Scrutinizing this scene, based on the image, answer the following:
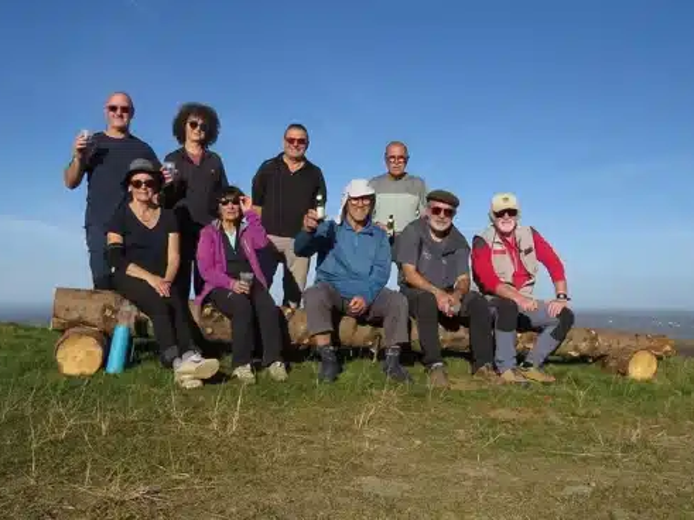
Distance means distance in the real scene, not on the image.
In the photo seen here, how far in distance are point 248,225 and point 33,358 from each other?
338 cm

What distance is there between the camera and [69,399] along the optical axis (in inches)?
241

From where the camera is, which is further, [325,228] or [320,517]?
[325,228]

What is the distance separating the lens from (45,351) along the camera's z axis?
928 cm

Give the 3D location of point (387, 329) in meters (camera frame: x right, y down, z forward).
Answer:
(0.48, 0.83, 7.83)

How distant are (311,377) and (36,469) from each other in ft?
12.4

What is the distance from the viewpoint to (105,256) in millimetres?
8211

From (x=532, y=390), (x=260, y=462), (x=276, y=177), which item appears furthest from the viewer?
(x=276, y=177)

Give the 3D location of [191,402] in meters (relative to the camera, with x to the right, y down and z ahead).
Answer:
(-1.46, 1.33, 6.14)

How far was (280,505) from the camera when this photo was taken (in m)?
3.78

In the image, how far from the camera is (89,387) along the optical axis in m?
6.67

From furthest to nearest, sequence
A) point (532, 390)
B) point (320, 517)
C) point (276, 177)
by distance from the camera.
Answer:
point (276, 177)
point (532, 390)
point (320, 517)

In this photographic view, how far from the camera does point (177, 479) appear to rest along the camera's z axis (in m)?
4.08

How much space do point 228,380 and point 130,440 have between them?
8.07 feet

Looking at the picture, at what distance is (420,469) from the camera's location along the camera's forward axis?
178 inches

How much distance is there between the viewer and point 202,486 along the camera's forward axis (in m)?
3.98

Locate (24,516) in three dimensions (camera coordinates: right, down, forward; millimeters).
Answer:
(-1725, 1373, 3483)

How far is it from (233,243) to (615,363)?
530 centimetres

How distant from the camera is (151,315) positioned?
24.6 ft

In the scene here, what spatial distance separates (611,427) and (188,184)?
576 centimetres

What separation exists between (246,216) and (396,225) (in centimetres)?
228

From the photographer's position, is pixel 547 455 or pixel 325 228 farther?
pixel 325 228

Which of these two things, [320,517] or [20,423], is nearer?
[320,517]
